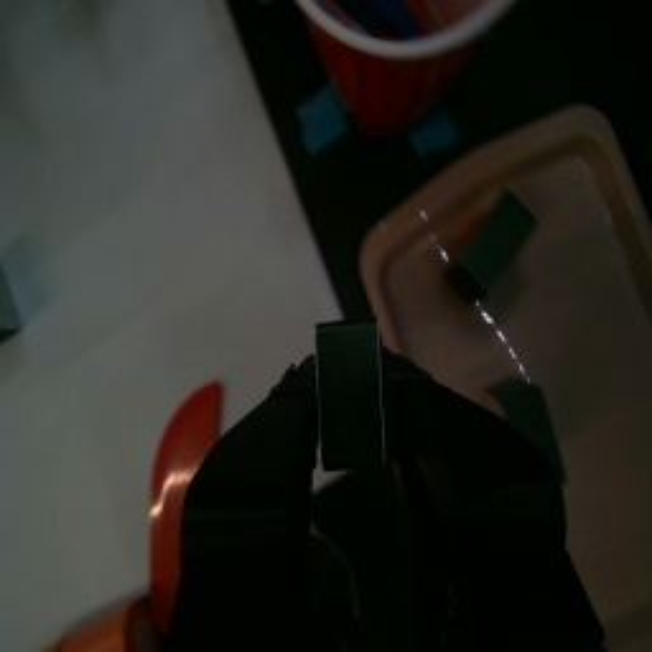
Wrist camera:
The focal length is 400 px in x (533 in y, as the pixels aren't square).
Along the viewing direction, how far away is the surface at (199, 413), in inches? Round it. Its depth is about 10 in.
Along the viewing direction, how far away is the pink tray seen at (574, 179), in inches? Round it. Its depth is about 9 in.
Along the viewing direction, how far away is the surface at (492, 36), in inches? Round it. Its depth is about 10 in.
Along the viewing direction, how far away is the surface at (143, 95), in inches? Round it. Its depth is about 10 in.
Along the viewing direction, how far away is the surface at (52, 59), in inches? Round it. Its depth is about 10 in.
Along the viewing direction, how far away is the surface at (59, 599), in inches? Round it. Its depth is about 10 in.
